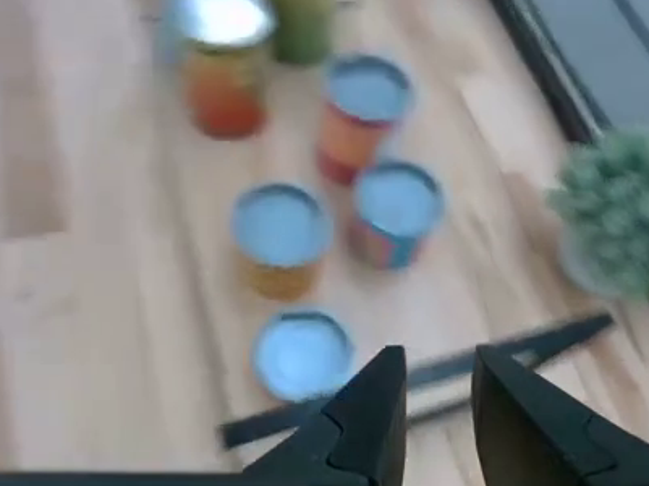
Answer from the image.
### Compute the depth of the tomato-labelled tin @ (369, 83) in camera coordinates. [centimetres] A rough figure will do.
38 cm.

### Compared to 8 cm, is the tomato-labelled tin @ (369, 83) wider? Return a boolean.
False

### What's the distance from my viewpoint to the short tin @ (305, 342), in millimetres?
348 mm.

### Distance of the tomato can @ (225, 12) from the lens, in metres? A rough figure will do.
0.36 m.

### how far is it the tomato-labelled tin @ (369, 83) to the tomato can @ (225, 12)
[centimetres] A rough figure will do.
11 cm.

